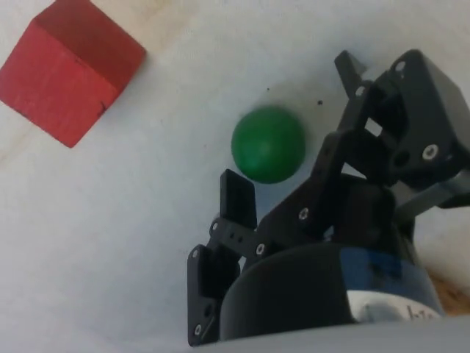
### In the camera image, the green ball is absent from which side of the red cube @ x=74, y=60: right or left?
left

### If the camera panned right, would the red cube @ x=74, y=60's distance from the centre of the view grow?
yes

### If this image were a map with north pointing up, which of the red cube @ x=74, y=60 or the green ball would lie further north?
the red cube

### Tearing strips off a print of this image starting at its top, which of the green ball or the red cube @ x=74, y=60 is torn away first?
the red cube

